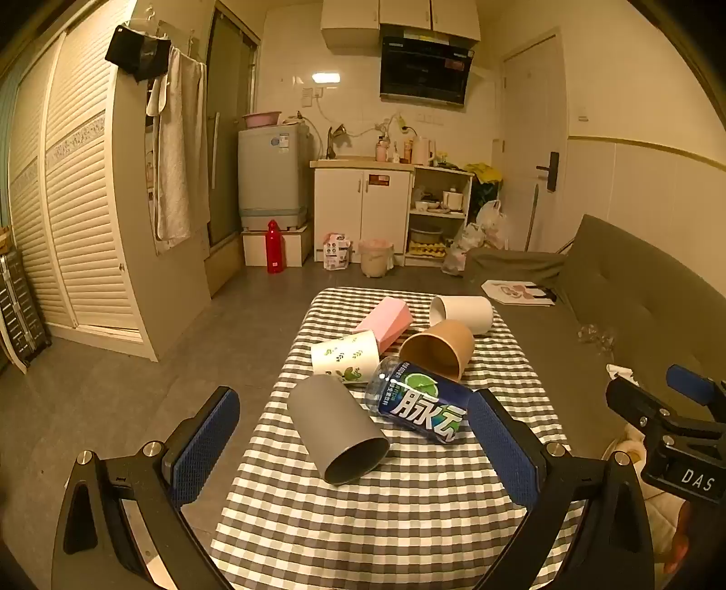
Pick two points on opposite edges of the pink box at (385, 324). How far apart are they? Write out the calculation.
Real size ≈ 5.5 cm
Opposite edges: (372, 311), (398, 336)
Apparent size = √((398 − 372)² + (336 − 311)²) = 36 px
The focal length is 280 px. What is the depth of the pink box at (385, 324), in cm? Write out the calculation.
Distance from the camera = focal length × real size ÷ apparent size = 280 × 5.5 ÷ 36 = 42.8 cm
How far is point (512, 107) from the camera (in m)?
1.52
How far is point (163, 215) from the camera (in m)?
1.00
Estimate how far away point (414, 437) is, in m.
0.29
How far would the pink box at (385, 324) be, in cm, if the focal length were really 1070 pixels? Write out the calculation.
Distance from the camera = focal length × real size ÷ apparent size = 1070 × 5.5 ÷ 36 = 163.5 cm
